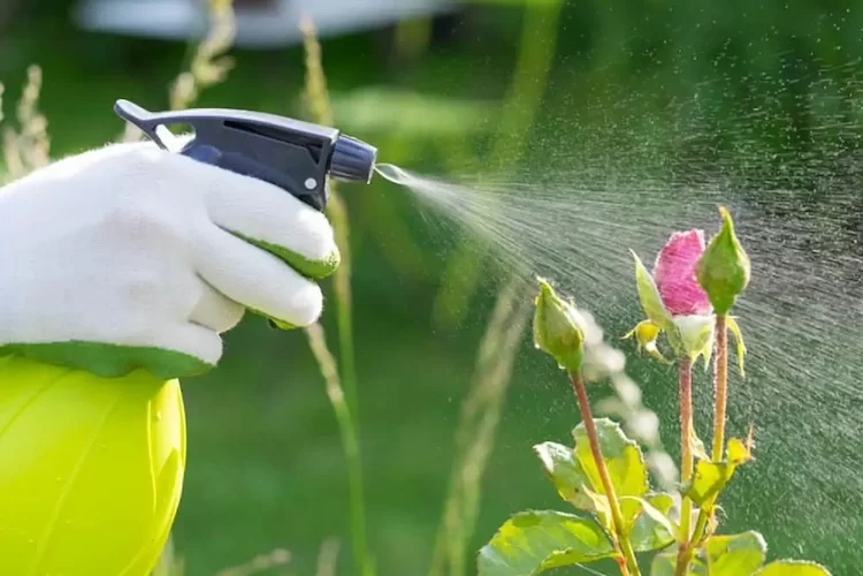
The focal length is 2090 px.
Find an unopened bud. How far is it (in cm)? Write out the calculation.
Pixel: (724, 267)
Edges: (720, 313), (726, 210)
Apparent size = sqrt((726 - 720)^2 + (313 - 210)^2) = 103 px
Real size ≈ 4.1 cm
Distance = focal length * real size / apparent size = 2090 * 4.1 / 103 = 83.2 cm
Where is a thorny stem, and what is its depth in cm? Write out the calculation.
Pixel: (718, 416)
Edges: (695, 547), (725, 317)
Apparent size = sqrt((725 - 695)^2 + (547 - 317)^2) = 232 px
Real size ≈ 9.5 cm
Distance = focal length * real size / apparent size = 2090 * 9.5 / 232 = 85.6 cm
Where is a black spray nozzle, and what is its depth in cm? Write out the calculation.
Pixel: (264, 146)
Edges: (114, 110), (372, 172)
Apparent size = sqrt((372 - 114)^2 + (172 - 110)^2) = 265 px
Real size ≈ 12.3 cm
Distance = focal length * real size / apparent size = 2090 * 12.3 / 265 = 97.0 cm
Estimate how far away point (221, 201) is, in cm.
95.4
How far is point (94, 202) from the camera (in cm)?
95.6
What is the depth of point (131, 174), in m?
0.96
